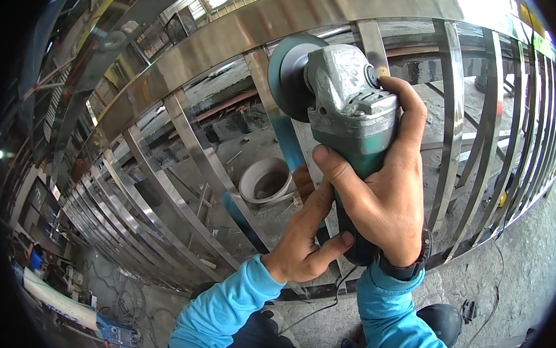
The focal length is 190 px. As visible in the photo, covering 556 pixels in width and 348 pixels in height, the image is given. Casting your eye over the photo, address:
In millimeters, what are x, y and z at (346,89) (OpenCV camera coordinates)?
(49, -62, 124)

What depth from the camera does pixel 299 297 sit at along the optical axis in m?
0.536

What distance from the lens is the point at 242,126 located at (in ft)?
0.890

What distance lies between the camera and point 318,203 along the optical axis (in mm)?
207

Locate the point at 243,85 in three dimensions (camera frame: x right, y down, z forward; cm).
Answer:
(-4.7, -11.9, 23.7)

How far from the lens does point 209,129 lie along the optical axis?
0.273m

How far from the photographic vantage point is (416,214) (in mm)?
123

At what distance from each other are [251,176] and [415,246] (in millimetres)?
1116

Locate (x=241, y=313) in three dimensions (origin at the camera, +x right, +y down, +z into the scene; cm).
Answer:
(-6.0, 21.6, 23.6)

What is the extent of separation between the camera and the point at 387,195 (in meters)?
0.126

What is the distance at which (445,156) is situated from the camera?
0.709ft

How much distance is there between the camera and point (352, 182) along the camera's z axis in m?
0.142

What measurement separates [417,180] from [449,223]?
33.33 inches

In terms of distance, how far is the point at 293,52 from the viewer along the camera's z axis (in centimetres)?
15.7

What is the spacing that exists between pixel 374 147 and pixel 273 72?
11.0 centimetres

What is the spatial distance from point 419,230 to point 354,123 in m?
0.110
